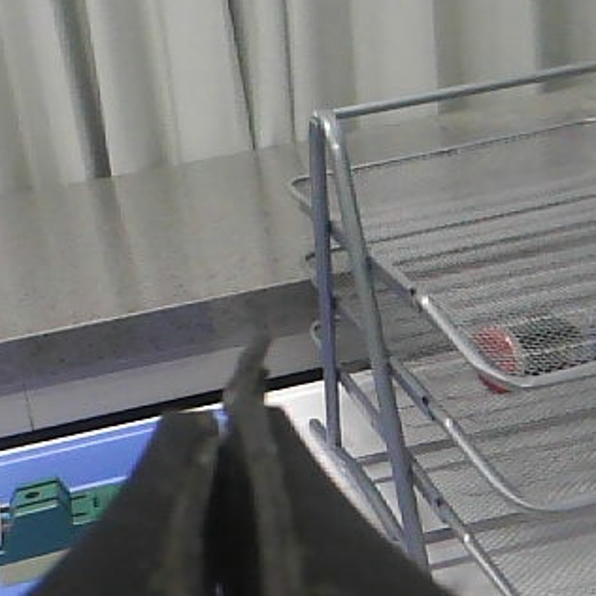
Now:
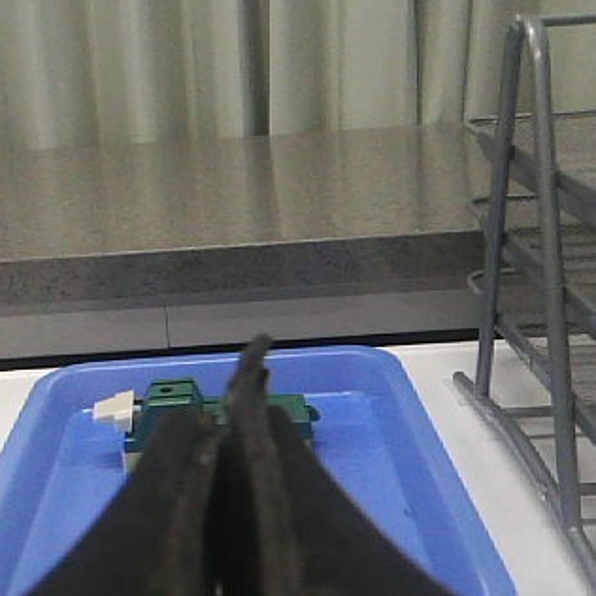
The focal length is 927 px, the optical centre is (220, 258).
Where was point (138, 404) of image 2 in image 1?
[5, 512]
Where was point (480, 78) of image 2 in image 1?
[306, 100]
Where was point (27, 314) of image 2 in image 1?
out of view
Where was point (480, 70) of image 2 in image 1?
[305, 93]
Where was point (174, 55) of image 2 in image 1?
[5, 109]
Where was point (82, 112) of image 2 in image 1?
out of view
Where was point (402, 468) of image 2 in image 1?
hidden
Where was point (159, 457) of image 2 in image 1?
on the gripper
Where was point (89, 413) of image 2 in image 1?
out of view
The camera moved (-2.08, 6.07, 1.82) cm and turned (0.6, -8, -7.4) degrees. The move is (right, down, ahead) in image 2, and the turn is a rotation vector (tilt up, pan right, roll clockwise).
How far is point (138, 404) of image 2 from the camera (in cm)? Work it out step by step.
In image 1: (5, 512)
Lens distortion: small
With the camera's turn undone = (5, 512) rotated by (-0.6, 8, 7.4) degrees = (107, 495)
Parallax in y = 495 - 404 = 91 px
Pixels from centre = 495 - 258 = 237 px
Depth = (focal length * move down - pixels from centre * move ahead) / parallax = (927 * 6.07 - 237 * 1.82) / 91 = (5626.89 - 431.34) / 91 = 5195.55 / 91 = 57.1 cm
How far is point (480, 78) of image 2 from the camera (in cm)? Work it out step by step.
In image 1: (306, 100)
Lens distortion: small
With the camera's turn undone = (306, 100) rotated by (-0.6, 8, 7.4) degrees = (458, 127)
Parallax in y = 127 - 78 = 49 px
Pixels from centre = 127 - 258 = -131 px
Depth = (focal length * move down - pixels from centre * move ahead) / parallax = (927 * 6.07 - (-131) * 1.82) / 49 = (5626.89 - (-238.42)) / 49 = 5865.31 / 49 = 119.7 cm
